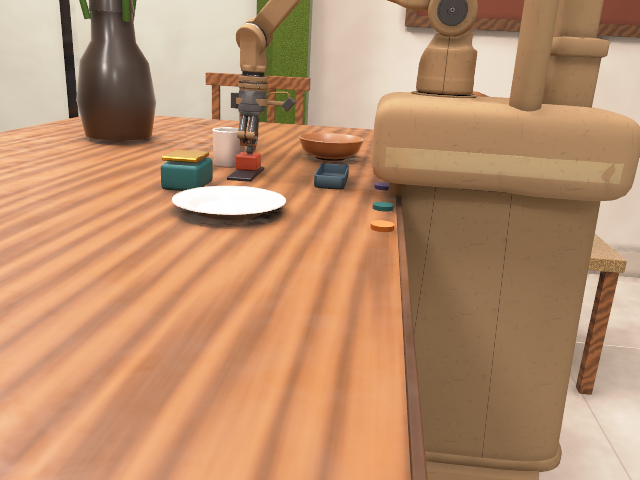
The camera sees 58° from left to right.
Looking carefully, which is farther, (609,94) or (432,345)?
(609,94)

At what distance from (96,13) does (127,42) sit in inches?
3.72

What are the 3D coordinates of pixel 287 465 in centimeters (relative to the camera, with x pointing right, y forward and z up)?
(-2.1, 36.6, -14.3)

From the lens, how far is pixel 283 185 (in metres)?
1.121

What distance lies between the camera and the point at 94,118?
145.1 centimetres

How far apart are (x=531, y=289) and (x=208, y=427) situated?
2.668 ft

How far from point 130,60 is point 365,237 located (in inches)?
36.54

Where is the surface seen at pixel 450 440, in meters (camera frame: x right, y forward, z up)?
(0.262, 1.154, -0.403)

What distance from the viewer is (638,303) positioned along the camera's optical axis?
8.585 ft

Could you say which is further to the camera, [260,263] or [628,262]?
[628,262]

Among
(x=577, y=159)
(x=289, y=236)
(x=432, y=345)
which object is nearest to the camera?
(x=289, y=236)

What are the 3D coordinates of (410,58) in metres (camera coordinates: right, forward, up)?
(0.437, 2.778, 0.877)

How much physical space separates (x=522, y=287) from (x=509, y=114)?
1.075 ft

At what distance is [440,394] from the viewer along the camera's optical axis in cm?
113.2

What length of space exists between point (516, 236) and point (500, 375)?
10.91 inches

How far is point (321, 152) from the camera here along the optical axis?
1.365 meters

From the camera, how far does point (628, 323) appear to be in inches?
94.75

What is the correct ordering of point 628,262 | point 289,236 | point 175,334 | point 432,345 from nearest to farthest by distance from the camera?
1. point 175,334
2. point 289,236
3. point 432,345
4. point 628,262

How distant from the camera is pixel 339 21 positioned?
276.3cm

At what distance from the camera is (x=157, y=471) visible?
1.164 feet

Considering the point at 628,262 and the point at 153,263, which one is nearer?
the point at 153,263

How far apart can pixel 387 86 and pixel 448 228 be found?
1.929 m

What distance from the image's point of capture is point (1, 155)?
1264mm
